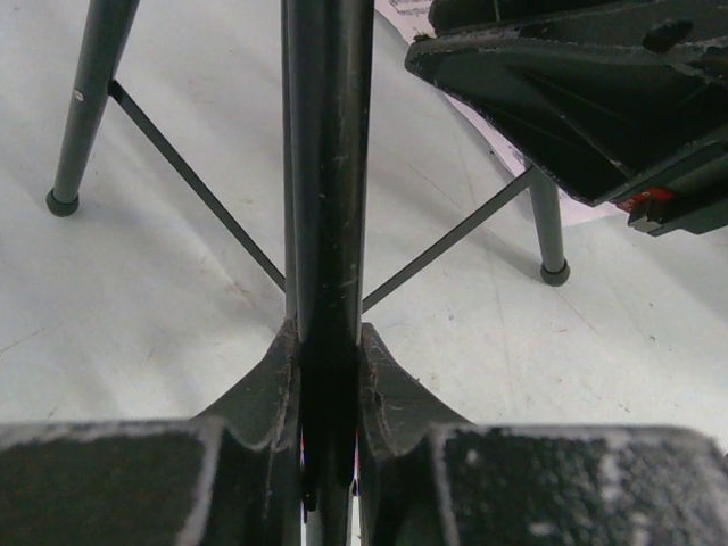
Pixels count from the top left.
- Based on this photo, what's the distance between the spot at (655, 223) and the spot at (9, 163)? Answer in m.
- ~0.389 m
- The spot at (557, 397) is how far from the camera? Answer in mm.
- ~303 mm
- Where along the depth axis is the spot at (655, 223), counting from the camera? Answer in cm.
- ~15.7 cm
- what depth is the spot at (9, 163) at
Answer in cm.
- ~33.2 cm
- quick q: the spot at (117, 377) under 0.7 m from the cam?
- Yes
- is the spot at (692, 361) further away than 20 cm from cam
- Yes
